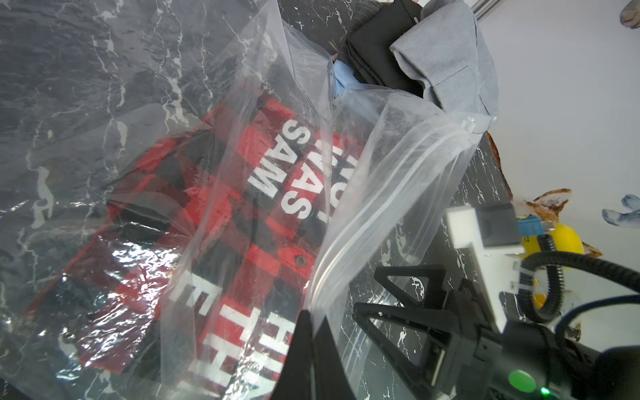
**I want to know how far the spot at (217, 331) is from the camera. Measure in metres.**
The depth is 0.208 m.

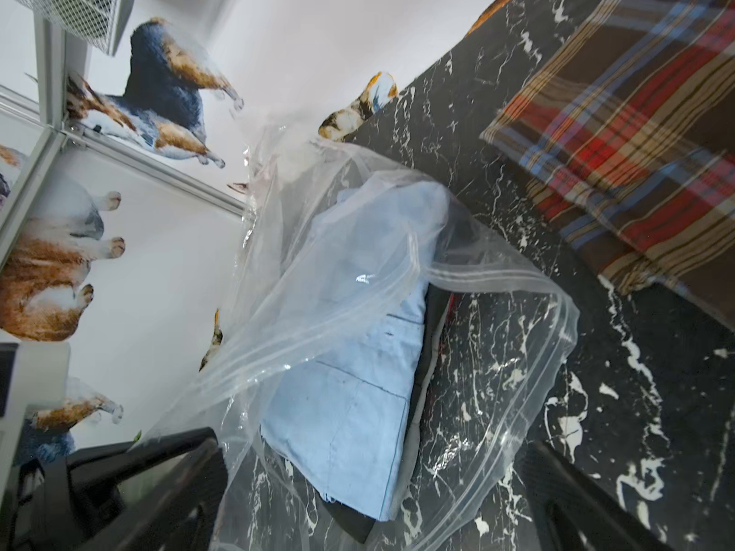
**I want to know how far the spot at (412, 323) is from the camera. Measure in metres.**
The depth is 0.262 m.

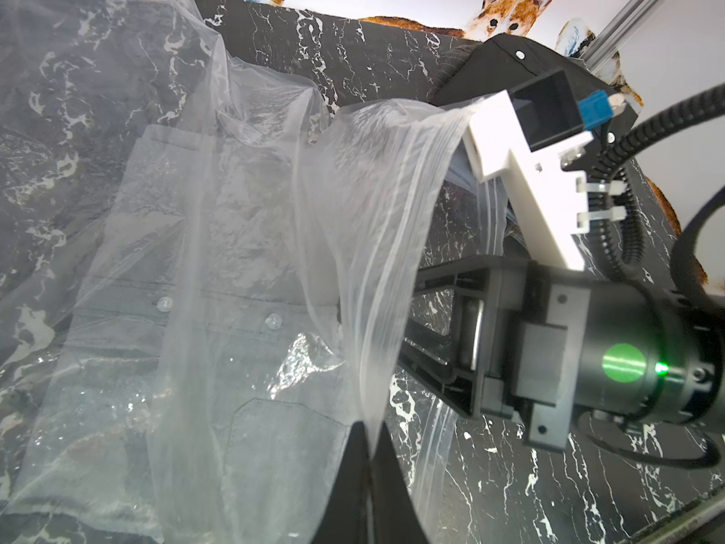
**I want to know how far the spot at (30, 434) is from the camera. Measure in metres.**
The depth is 0.230 m.

